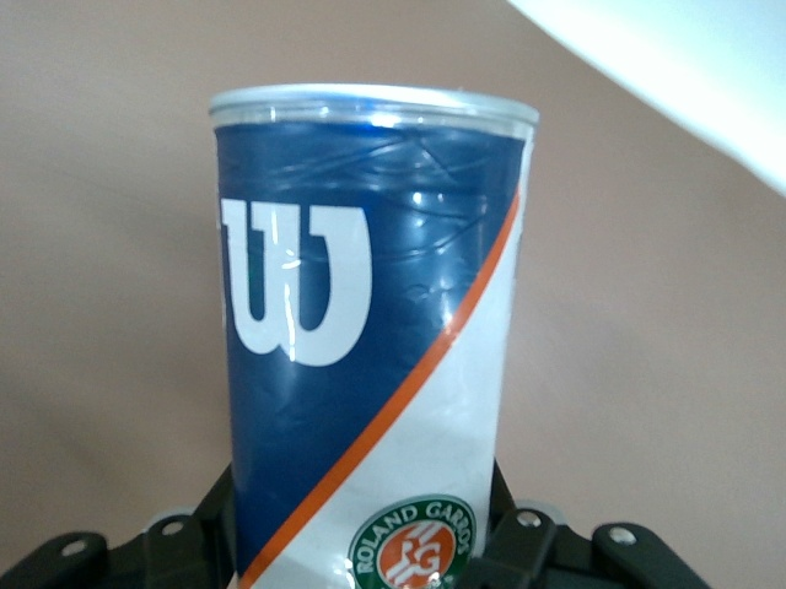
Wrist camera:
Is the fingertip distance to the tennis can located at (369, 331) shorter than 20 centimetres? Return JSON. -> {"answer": true}
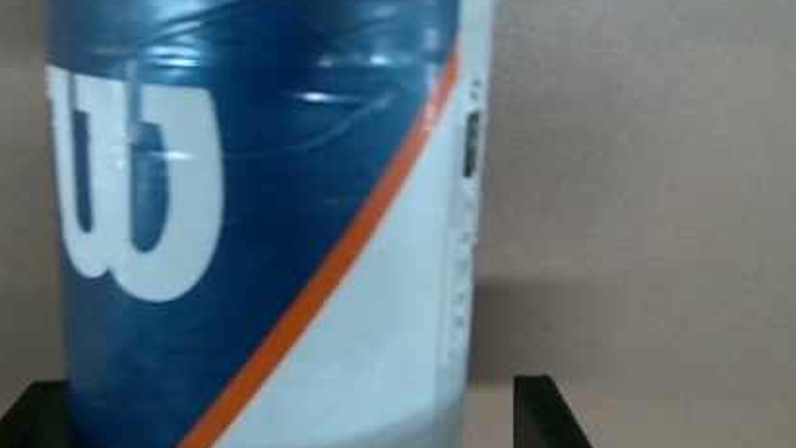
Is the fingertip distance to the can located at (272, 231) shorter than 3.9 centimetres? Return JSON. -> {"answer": false}
